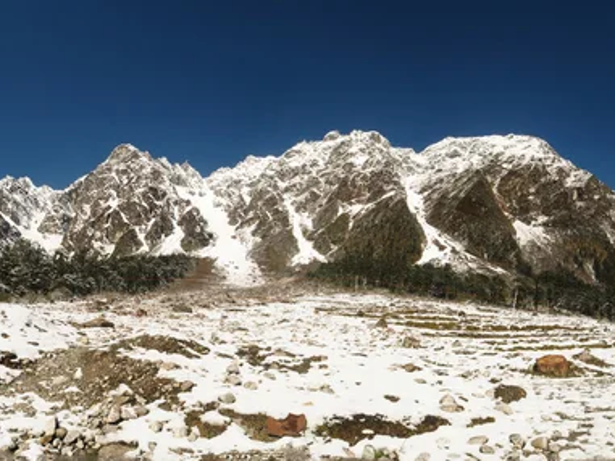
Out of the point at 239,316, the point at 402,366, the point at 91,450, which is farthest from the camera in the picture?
the point at 239,316

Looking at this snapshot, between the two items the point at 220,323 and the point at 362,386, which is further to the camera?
the point at 220,323

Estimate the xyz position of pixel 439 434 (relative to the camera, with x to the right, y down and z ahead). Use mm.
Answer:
(4535, 7133, 17356)

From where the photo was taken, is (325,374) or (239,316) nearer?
(325,374)

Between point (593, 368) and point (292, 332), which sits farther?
point (292, 332)

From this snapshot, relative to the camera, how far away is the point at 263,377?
22.8 meters

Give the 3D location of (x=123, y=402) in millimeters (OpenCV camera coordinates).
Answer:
(-7149, 6699, 18242)

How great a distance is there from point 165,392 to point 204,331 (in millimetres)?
15015

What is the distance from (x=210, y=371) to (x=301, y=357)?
22.7 feet

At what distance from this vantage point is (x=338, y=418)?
59.6ft

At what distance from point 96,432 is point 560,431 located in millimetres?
15643

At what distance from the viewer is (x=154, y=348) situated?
24.7m

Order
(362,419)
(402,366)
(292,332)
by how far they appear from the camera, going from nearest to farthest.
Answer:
(362,419), (402,366), (292,332)

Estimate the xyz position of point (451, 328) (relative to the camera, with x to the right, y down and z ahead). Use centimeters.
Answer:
(1625, 1132, 5740)

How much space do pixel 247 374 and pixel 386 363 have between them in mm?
8744

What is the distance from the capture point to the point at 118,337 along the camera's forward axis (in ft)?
87.6

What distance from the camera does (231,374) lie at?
73.4ft

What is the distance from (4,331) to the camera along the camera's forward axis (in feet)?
75.1

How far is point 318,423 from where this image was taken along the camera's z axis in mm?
17683

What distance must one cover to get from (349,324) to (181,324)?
20.0m

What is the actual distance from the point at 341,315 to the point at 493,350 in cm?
2949

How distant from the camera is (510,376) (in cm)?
2627

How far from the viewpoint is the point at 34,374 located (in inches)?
793
